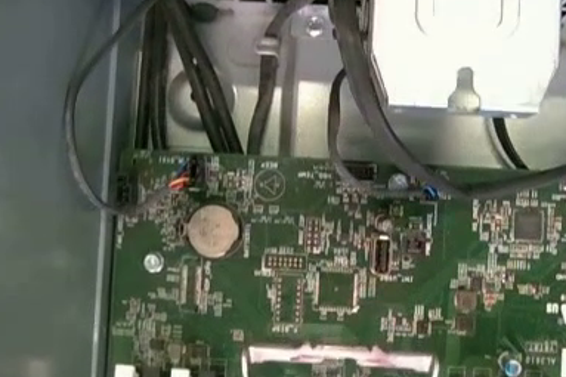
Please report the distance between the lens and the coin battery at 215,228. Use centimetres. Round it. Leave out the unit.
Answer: 22
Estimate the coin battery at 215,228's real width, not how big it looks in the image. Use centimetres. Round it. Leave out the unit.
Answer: 2
